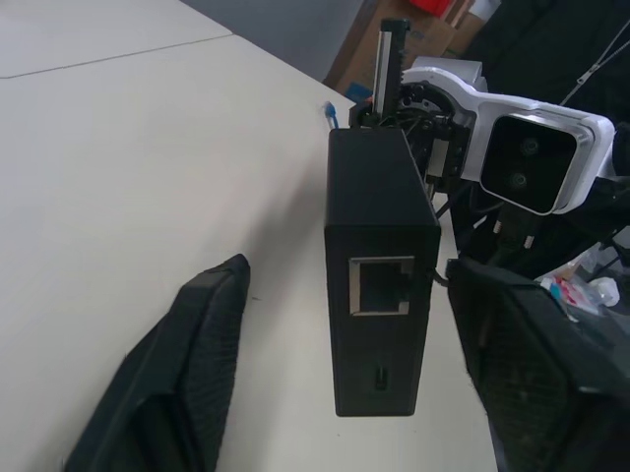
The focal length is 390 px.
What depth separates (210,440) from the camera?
0.069m

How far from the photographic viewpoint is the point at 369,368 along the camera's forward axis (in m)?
0.099

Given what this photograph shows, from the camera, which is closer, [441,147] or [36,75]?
[441,147]

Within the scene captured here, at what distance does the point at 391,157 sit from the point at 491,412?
68 millimetres

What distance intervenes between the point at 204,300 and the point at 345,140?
0.071 metres

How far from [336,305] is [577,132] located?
0.136 meters

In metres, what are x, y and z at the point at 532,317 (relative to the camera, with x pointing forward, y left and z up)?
(0.069, -0.039, -0.014)

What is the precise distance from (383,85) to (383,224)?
12.3 cm

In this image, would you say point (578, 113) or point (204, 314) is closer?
point (204, 314)

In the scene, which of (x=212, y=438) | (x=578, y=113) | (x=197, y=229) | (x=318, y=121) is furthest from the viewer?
(x=318, y=121)

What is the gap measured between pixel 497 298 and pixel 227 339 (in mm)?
58

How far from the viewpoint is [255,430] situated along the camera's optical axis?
0.177 m

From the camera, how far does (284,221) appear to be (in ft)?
0.997

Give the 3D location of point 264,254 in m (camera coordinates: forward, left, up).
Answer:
(0.265, 0.034, -0.012)

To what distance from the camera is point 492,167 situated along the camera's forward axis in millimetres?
180

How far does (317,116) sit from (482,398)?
47.4cm

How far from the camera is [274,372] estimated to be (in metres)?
0.203

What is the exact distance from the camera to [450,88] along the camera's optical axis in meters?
0.191

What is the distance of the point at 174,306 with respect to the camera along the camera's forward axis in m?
0.073

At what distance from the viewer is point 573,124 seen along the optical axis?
0.523 feet

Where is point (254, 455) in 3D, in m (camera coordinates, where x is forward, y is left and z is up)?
(0.169, 0.027, -0.096)

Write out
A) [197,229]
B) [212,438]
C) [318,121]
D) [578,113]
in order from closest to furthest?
[212,438] → [578,113] → [197,229] → [318,121]

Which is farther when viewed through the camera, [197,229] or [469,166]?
[197,229]
